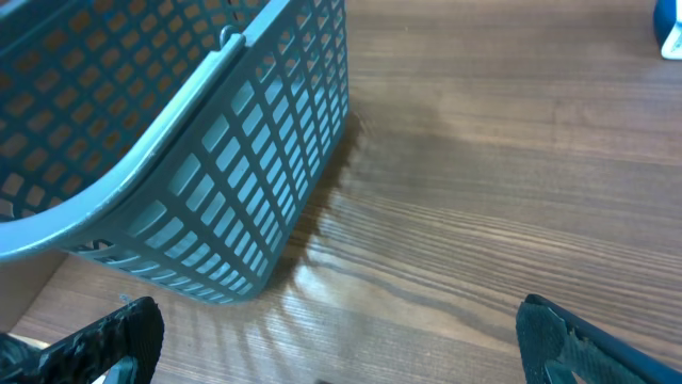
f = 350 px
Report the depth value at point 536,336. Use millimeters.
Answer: Its depth is about 85 millimeters.
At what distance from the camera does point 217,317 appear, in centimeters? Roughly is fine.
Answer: Looks like 42 centimeters.
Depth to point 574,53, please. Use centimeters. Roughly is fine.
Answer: 56 centimeters from the camera.
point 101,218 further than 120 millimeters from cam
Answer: Yes.
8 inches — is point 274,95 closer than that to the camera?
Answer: No.
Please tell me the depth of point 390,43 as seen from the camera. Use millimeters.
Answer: Approximately 659 millimeters.
